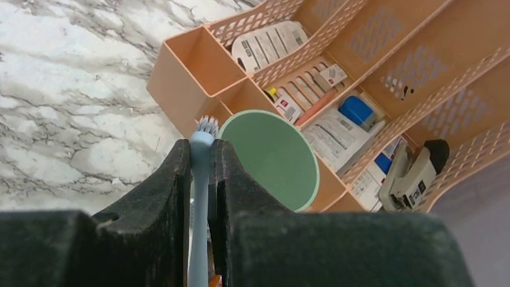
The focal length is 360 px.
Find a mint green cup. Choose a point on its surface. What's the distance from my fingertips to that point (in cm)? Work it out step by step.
Where the fingertips would meet: pixel (203, 146), depth ~ 14.9 cm
Mint green cup: pixel (275, 154), depth ~ 31.5 cm
Ahead = object depth - fingertip depth = 31.5 - 14.9 = 16.6 cm
Right of the fingertips ~ 5.6 cm
Down from the fingertips ~ 2.8 cm
Straight-line distance = sqrt(ahead**2 + right**2 + down**2) = sqrt(16.6**2 + 5.6**2 + 2.8**2) = 17.7 cm
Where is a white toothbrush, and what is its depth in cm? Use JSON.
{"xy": [204, 134], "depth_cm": 14.1}
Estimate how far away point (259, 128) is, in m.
0.303
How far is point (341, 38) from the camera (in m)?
0.584
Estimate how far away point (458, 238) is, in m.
0.464
